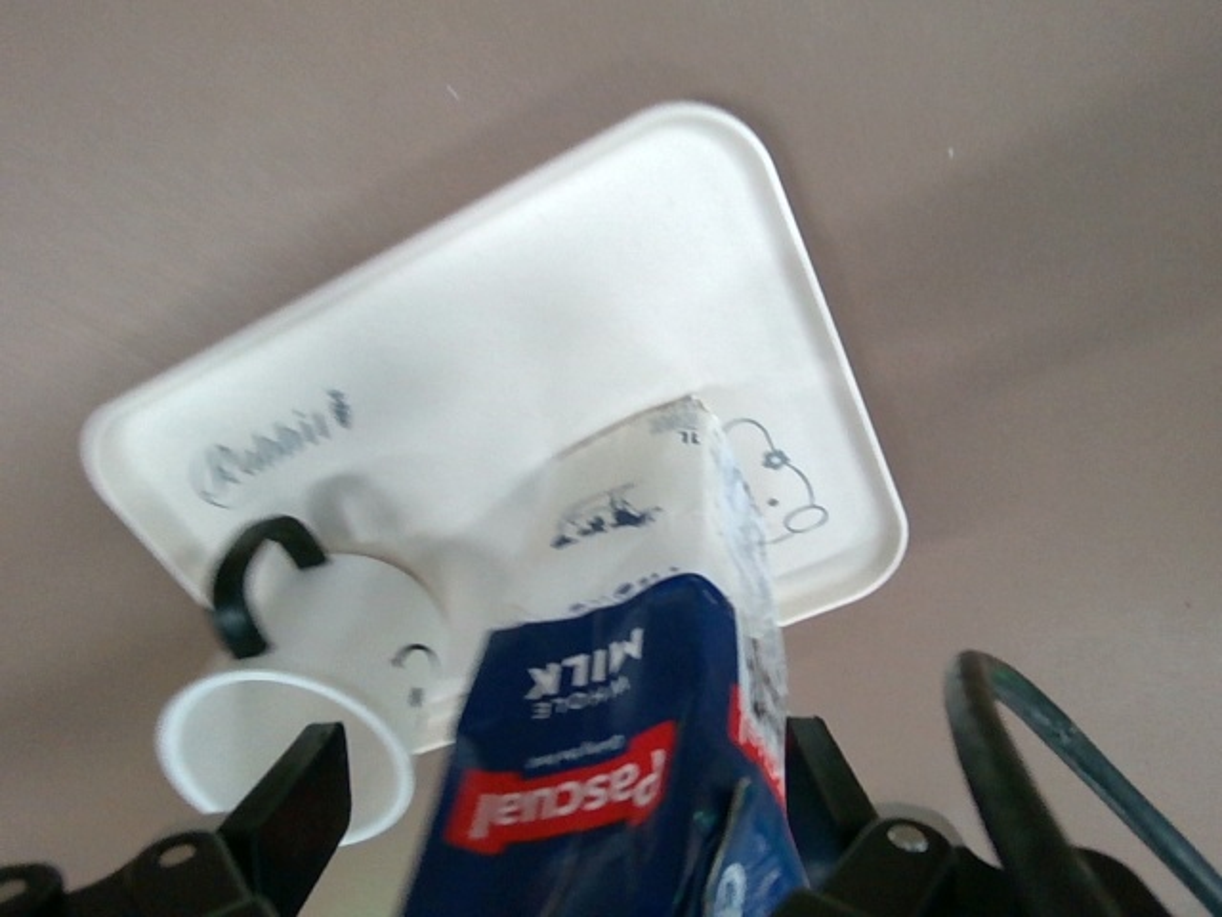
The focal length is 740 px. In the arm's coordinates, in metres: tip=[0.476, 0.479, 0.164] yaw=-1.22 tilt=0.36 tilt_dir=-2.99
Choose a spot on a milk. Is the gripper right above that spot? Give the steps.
Milk: at (611, 747)
Spot straight below the gripper: (566, 730)
Offset right in the image ≈ 0.011 m
Offset up in the image ≈ 0.011 m (as if seen from straight overhead; perspective puts the point's pixel below the landing spot)
Image right, in the arm's axes = (cos(yaw), sin(yaw)) = (cos(-1.22), sin(-1.22)) = (0.344, -0.939)
Image up, in the arm's axes = (-sin(yaw), cos(yaw)) = (0.939, 0.344)
Move = offset right × image right + offset up × image up = 0.011 × (0.344, -0.939) + 0.011 × (0.939, 0.344) = (0.014, -0.007) m
Target = tip + move = (0.476, 0.479) + (0.014, -0.007) = (0.490, 0.472) m
Distance to move = √(0.014² + (-0.007)²) = 0.016 m
Lined up (within 0.02 m)? 0.016 < 0.02, so yes
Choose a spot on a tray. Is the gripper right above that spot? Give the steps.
Tray: at (575, 287)
Spot straight below the gripper: (566, 730)
Offset right in the image ≈ -0.013 m
Offset up in the image ≈ 0.061 m
Image right, in the arm's axes = (cos(yaw), sin(yaw)) = (cos(-1.22), sin(-1.22)) = (0.344, -0.939)
Image up, in the arm's axes = (-sin(yaw), cos(yaw)) = (0.939, 0.344)
Move = offset right × image right + offset up × image up = -0.013 × (0.344, -0.939) + 0.061 × (0.939, 0.344) = (0.053, 0.033) m
Target = tip + move = (0.476, 0.479) + (0.053, 0.033) = (0.529, 0.512) m
Distance to move = √(0.053² + 0.033²) = 0.062 m
Lined up (within 0.02 m)? 0.062 ≥ 0.02, so no
